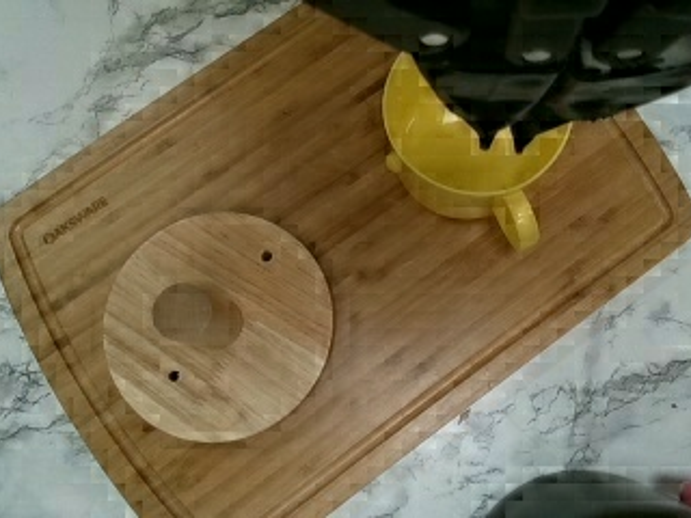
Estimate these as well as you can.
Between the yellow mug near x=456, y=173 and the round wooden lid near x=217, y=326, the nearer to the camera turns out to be the round wooden lid.
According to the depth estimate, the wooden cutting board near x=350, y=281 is 0.44 meters from the camera.
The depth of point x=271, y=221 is 0.45 meters.
